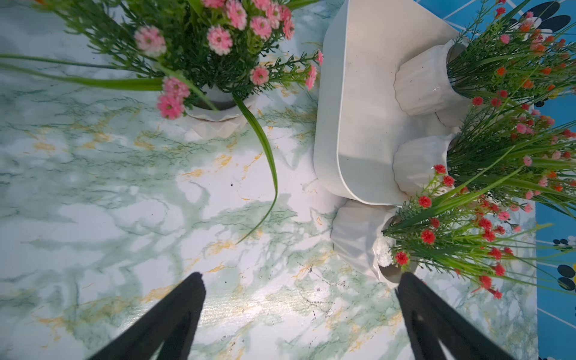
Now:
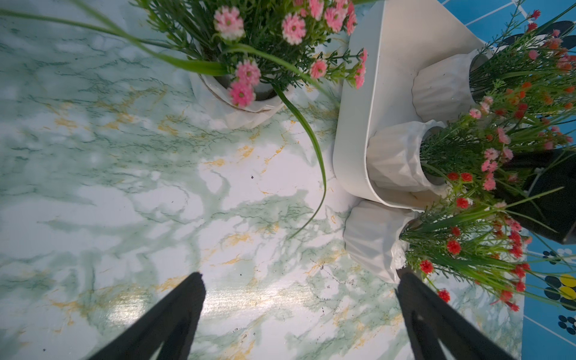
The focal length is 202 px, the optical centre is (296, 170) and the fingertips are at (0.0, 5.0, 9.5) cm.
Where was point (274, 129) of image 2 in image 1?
[251, 136]
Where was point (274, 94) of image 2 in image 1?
[235, 103]
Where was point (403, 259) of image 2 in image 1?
[390, 255]
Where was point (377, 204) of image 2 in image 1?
[359, 203]
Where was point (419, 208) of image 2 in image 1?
[400, 204]
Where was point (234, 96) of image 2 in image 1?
[162, 109]
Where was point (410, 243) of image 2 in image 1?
[395, 238]
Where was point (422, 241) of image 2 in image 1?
[404, 235]
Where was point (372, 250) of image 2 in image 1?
[356, 249]
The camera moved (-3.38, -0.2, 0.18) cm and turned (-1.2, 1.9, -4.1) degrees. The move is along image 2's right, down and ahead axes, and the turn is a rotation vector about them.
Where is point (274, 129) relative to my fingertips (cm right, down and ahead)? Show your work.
Same point in image 1: (251, 136)
Lens distortion: small
Corrected for the turn = (251, 136) rotated by (1.2, -1.9, 4.1) degrees = (246, 128)
Shift in x = 246 - 274 = -28 px
Pixels from centre = 246 - 296 = -50 px
Depth = (focal length * move right - pixels from centre * move ahead) / shift = (202 * (-3.38) - (-50) * 0.18) / (-28) = (-682.76 - (-9)) / (-28) = -673.76 / (-28) = 24.1 cm
Right of the camera ~ -2.7 cm
Down from the camera ~ -4.6 cm
Offset = (right, down, depth) - fingertips = (-2.7, -4.6, 24.1) - (0.0, 5.0, 9.5) = (-2.7, -9.6, 14.6) cm
Between the fingers? no
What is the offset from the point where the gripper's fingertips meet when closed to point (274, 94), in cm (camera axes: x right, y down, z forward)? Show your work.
Same point in image 1: (235, 103)
Lens distortion: small
Corrected for the turn = (235, 103) rotated by (1.2, -1.9, 4.1) degrees = (232, 93)
Shift in x = 232 - 274 = -42 px
Pixels from centre = 232 - 296 = -64 px
Depth = (focal length * move right - pixels from centre * move ahead) / shift = (202 * (-3.38) - (-64) * 0.18) / (-42) = (-682.76 - (-11.52)) / (-42) = -671.24 / (-42) = 16.0 cm
Right of the camera ~ -1.8 cm
Down from the camera ~ -5.6 cm
Offset = (right, down, depth) - fingertips = (-1.8, -5.6, 16.0) - (0.0, 5.0, 9.5) = (-1.8, -10.6, 6.5) cm
Between the fingers? no
